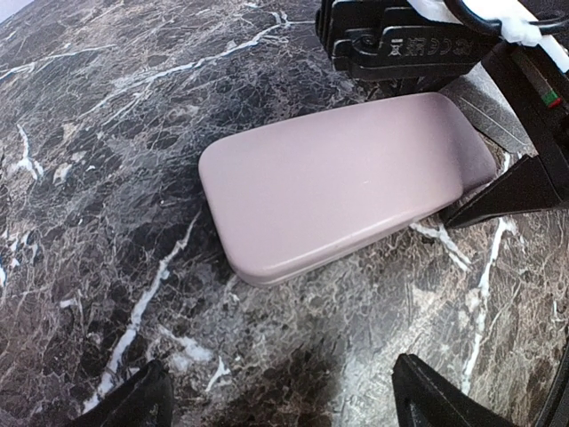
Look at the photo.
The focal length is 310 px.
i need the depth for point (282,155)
136 mm

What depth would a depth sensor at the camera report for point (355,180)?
134 mm

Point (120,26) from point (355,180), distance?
262 mm

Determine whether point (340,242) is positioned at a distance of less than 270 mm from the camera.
yes

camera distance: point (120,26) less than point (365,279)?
no

